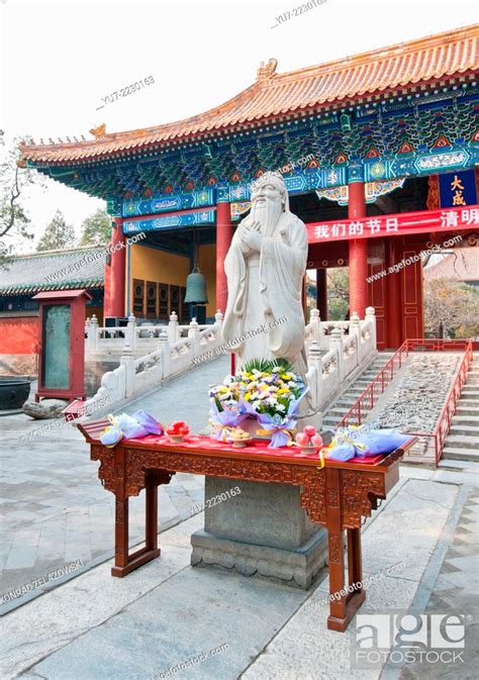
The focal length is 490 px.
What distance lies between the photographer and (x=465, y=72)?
974cm

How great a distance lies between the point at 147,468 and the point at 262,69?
1716 cm

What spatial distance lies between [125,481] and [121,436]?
308mm

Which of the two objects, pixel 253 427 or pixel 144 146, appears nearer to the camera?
pixel 253 427

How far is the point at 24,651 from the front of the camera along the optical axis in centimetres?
252

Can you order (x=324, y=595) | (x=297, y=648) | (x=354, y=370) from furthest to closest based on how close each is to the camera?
(x=354, y=370) → (x=324, y=595) → (x=297, y=648)

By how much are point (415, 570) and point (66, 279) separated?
18.5m

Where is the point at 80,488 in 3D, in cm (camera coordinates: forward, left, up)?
(568, 183, -171)

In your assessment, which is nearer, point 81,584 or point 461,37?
point 81,584

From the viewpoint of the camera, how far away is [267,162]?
13.8 meters

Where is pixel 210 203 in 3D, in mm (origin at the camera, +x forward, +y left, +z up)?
(14766, 862, 4081)

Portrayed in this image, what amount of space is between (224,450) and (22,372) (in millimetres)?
16668

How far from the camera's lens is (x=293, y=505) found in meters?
3.35

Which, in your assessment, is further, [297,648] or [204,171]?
[204,171]

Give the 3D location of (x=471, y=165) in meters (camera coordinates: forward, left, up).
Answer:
(11.65, -5.47, 4.13)

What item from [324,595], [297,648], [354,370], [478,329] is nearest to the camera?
[297,648]

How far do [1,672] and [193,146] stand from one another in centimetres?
1318

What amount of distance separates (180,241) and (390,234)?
8749 mm

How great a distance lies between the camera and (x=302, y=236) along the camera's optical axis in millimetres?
3883

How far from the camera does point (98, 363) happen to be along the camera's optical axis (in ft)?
44.2

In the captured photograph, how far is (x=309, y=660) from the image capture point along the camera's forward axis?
8.02ft

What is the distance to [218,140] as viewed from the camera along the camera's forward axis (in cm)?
1320

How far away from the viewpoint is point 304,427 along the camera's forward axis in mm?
3406
